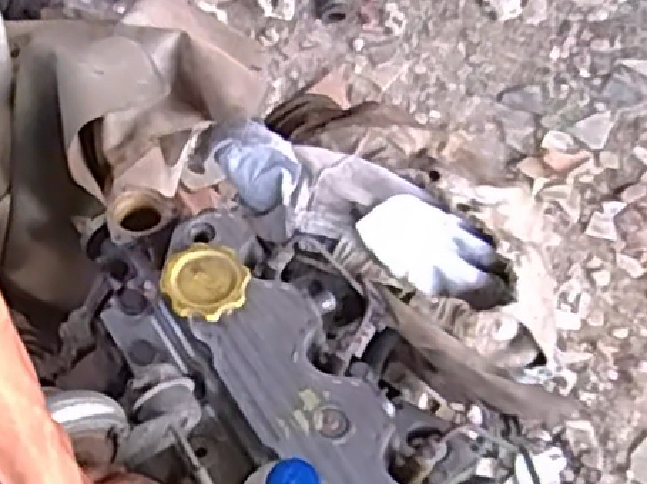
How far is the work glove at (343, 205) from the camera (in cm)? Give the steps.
Opposite edges: (212, 144), (511, 291)
Real span ~ 32.9 cm
Span in the image = sqrt((511 - 212)**2 + (291 - 144)**2) = 333 px
Focal length ~ 880 px
Distance from the camera = focal length * real span / span in the image = 880 * 32.9 / 333 = 86.9 cm
